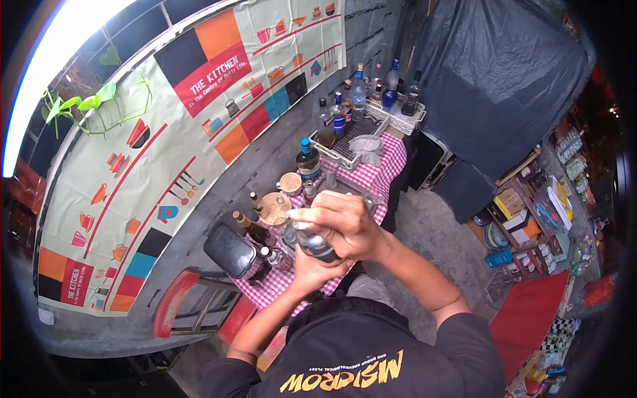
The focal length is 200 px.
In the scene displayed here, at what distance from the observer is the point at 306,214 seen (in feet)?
0.858

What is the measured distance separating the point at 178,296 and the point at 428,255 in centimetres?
179.1

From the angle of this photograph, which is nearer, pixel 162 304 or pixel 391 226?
pixel 162 304

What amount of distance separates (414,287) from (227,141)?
62.3 centimetres

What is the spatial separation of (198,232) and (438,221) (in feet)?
5.959

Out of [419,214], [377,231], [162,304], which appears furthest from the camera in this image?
[419,214]

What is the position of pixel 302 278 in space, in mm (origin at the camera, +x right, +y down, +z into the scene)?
(-28, 159, 355)

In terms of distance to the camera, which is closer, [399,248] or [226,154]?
[399,248]

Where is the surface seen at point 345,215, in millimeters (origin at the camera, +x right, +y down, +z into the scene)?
(37, 30, 261)

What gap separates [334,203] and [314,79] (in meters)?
0.668

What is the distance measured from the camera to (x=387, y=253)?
0.999 ft

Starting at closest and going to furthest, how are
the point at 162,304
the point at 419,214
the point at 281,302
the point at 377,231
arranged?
the point at 377,231 → the point at 281,302 → the point at 162,304 → the point at 419,214

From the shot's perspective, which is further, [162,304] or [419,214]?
[419,214]

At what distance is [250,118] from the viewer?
23.68 inches

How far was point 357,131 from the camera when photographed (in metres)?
1.078

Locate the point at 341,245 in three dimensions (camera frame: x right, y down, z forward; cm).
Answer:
(3.4, 7.3, 27.5)

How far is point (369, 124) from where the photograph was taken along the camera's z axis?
1096 millimetres

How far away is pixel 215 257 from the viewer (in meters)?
0.618

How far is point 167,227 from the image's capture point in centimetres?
51.3

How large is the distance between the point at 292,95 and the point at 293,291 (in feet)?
2.139

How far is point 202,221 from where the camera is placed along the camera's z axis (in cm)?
66.4

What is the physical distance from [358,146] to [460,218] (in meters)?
1.421

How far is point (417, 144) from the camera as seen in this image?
1.354m
